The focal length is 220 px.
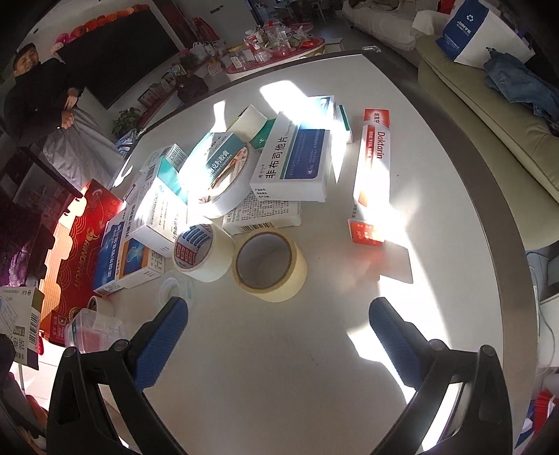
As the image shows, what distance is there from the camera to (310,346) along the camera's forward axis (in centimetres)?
13.2

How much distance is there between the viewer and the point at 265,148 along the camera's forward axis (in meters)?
0.183

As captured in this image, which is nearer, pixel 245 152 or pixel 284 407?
pixel 284 407

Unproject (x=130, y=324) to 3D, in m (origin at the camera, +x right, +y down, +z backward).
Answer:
(-0.177, 0.109, -0.199)

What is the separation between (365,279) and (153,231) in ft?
0.617

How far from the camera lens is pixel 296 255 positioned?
0.451 feet

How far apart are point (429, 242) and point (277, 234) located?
11.5 centimetres

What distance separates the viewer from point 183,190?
0.246m

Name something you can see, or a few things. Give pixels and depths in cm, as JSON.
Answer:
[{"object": "beige tape roll", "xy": [269, 266], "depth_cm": 17.0}, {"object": "table", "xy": [280, 378], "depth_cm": 12.7}]

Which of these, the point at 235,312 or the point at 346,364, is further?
the point at 235,312

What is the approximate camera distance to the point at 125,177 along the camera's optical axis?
1.304ft

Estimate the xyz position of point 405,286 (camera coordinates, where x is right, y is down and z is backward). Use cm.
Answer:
(8.8, 3.5, -12.6)

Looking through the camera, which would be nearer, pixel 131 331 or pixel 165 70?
pixel 131 331

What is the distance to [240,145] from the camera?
0.198 meters

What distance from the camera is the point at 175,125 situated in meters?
0.416

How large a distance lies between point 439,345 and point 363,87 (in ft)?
1.087

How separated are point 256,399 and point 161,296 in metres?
0.140

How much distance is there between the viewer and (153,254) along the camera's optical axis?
8.00 inches
